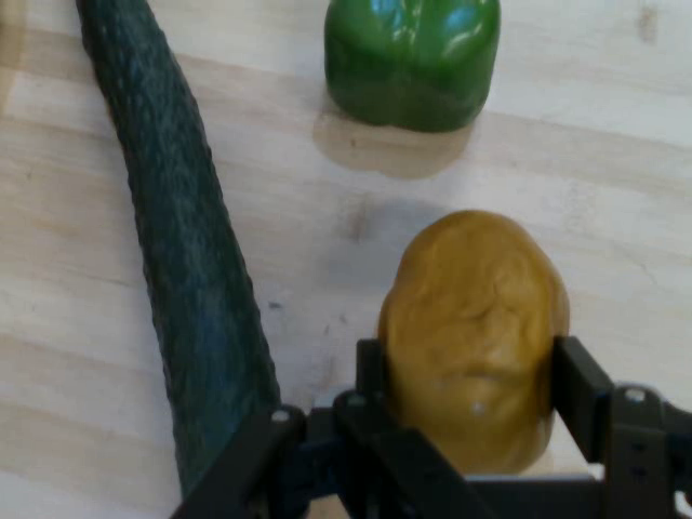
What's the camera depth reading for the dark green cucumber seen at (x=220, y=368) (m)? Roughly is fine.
0.22 m
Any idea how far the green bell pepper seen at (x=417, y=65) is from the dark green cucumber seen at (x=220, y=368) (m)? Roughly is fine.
0.12 m
